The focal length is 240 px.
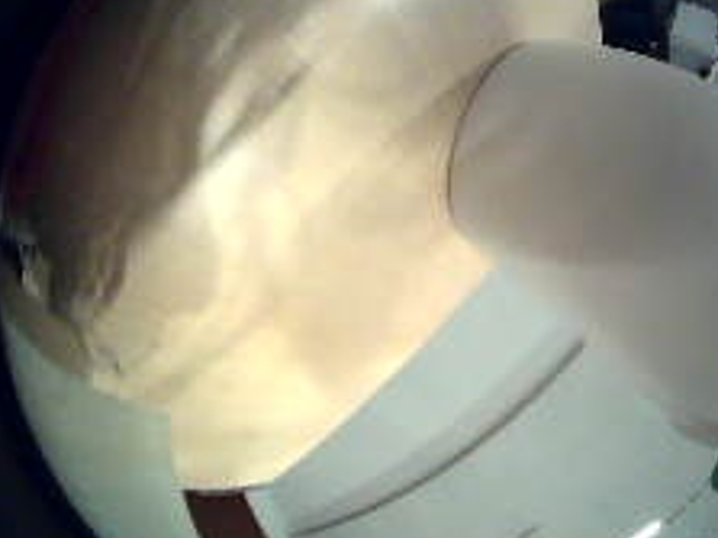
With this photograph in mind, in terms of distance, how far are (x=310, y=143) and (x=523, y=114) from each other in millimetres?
87

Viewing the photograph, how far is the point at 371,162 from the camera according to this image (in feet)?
0.333

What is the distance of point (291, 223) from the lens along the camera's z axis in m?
0.105

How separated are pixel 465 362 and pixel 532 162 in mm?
663

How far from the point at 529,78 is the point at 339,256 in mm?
126

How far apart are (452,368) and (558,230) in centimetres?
66.7

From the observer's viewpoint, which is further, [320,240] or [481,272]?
[481,272]

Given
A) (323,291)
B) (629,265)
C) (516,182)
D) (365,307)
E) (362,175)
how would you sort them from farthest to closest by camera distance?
(365,307) > (323,291) > (362,175) > (516,182) > (629,265)

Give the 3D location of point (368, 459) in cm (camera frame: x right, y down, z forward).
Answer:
(-0.7, 66.6, 73.6)

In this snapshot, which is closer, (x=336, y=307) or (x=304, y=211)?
(x=304, y=211)

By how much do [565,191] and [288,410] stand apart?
258mm

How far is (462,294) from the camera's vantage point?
224 millimetres

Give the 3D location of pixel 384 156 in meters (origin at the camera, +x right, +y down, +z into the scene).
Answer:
(0.010, -0.050, 0.102)

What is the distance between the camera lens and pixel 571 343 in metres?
0.438

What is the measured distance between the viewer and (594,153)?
0.050 meters

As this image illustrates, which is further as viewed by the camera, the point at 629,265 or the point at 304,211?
the point at 304,211

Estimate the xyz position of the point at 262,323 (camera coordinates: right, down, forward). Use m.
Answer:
(-0.054, 0.030, 0.134)

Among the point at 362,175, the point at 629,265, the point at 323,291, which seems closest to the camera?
the point at 629,265

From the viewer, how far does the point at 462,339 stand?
63.5 centimetres

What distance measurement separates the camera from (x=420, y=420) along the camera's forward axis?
0.657m

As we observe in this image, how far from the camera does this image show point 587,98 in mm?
48

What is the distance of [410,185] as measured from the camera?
11.8cm

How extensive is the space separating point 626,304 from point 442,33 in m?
0.133
